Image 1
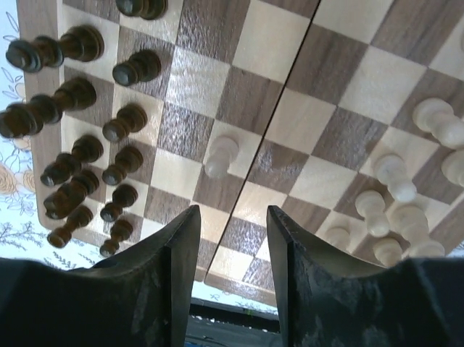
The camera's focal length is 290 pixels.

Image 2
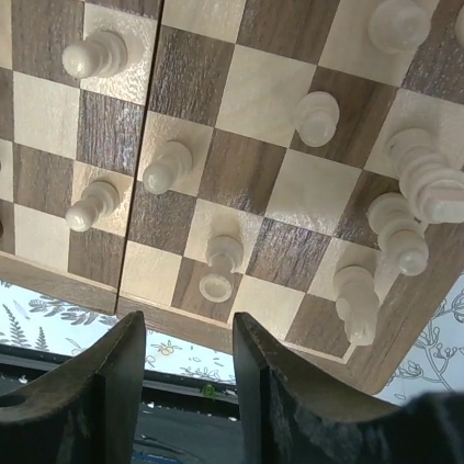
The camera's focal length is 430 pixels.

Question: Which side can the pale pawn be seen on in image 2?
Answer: left

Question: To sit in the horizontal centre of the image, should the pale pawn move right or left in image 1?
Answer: left

